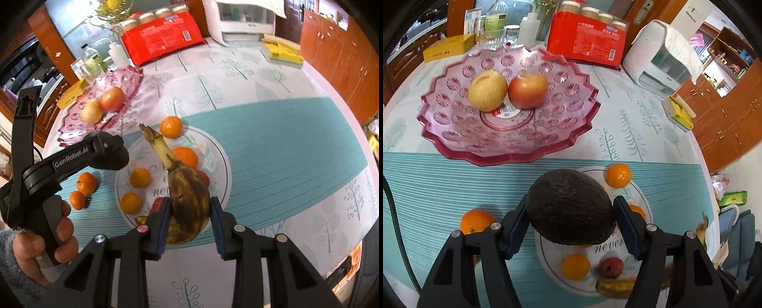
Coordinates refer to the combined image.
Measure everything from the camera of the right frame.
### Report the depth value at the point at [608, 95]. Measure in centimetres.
35.7 cm

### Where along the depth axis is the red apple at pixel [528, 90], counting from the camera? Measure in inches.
7.8 in

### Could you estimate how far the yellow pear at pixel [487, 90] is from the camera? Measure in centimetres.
16.9 cm

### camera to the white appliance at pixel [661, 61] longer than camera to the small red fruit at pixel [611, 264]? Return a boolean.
true

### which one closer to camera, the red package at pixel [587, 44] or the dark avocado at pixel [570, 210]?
the dark avocado

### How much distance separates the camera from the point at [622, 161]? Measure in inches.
10.2 in

